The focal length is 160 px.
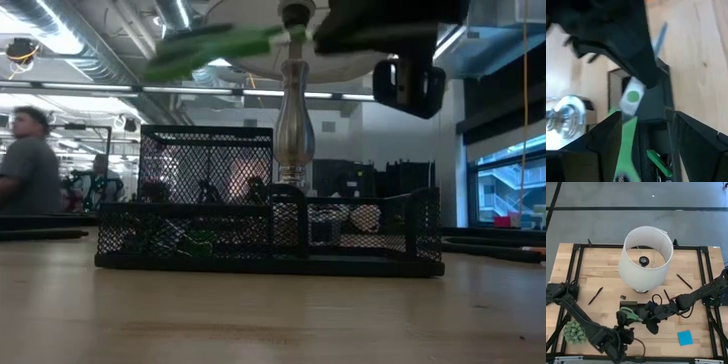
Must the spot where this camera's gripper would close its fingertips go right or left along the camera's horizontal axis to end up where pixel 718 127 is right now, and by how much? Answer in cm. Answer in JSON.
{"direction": "right", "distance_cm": 11.2}

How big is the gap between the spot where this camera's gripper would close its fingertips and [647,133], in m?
0.185

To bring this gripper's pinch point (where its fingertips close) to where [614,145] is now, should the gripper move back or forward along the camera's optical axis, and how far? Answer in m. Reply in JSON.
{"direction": "back", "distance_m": 0.028}

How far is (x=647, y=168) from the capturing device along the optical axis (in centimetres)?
26.4

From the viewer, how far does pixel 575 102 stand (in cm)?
36.3

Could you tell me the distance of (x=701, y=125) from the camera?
0.082 metres

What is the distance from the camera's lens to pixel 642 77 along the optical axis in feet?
0.465

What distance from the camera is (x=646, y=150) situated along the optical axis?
266 millimetres

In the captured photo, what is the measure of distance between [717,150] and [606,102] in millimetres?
315

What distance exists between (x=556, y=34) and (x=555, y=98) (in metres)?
0.242

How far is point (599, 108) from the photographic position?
0.366m

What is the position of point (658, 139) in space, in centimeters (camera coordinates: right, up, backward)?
(3.6, -8.2, -27.5)

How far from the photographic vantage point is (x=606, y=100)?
36.4cm

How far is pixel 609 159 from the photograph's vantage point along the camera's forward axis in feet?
0.237

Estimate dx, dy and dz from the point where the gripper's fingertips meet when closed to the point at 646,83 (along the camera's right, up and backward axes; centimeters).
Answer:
(0.3, 2.7, -3.5)

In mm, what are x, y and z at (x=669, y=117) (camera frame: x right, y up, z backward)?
(49, -41, -255)

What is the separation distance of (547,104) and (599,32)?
0.432 m

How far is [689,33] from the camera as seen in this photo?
301 millimetres

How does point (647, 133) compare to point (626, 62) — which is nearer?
point (626, 62)

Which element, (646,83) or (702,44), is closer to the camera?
(646,83)

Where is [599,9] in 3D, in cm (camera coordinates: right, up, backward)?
(-2.6, 5.7, -11.5)

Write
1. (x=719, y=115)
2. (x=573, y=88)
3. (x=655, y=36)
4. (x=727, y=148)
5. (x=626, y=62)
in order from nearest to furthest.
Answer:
(x=727, y=148), (x=626, y=62), (x=719, y=115), (x=655, y=36), (x=573, y=88)

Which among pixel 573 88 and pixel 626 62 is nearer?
pixel 626 62

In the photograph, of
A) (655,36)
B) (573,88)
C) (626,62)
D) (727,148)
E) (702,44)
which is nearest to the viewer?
(727,148)

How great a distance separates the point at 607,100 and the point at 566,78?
179mm

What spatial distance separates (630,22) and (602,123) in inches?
3.36

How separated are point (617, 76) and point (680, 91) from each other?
146mm
